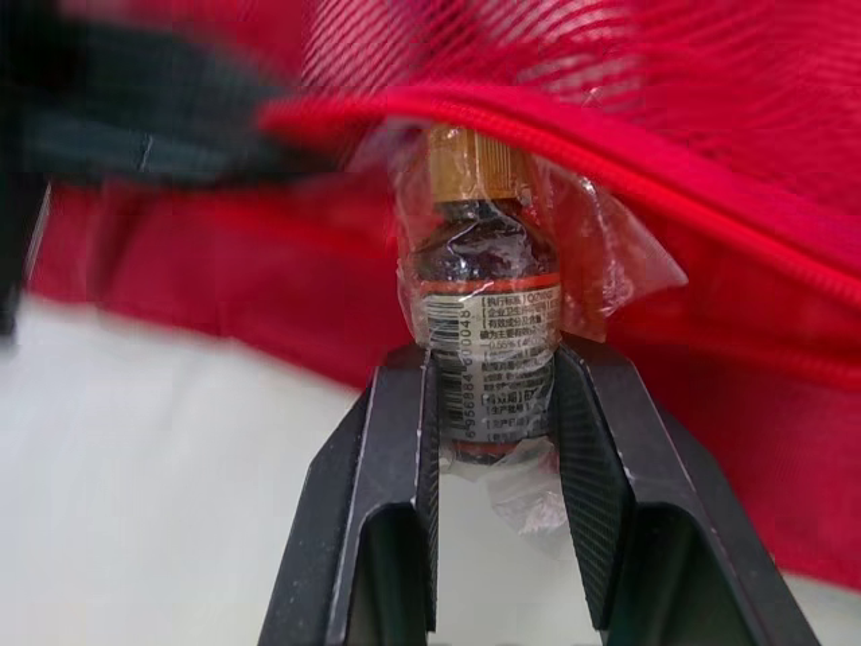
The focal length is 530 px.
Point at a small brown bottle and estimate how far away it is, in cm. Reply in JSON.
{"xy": [486, 268], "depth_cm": 8.0}
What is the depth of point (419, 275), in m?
0.086
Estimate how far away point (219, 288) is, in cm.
14.2
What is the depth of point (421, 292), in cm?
8.5
